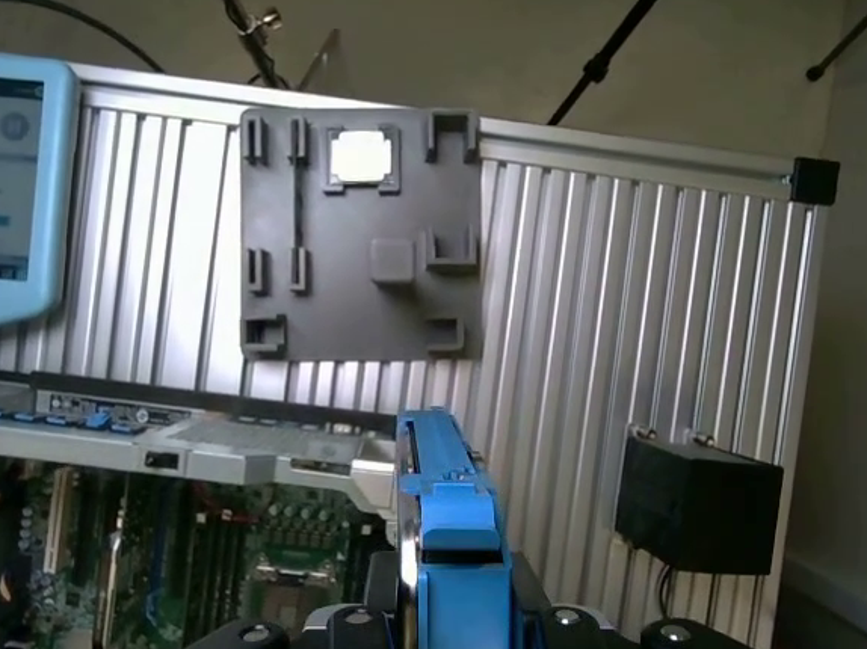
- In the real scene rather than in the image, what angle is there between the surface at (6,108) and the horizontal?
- 3 degrees.
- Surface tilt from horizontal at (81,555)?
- 7 degrees.
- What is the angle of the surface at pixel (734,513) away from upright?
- 81 degrees.
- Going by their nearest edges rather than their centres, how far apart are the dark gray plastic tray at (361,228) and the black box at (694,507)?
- 14.5 centimetres.
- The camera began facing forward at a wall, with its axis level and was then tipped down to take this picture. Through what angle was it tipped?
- 85 degrees.
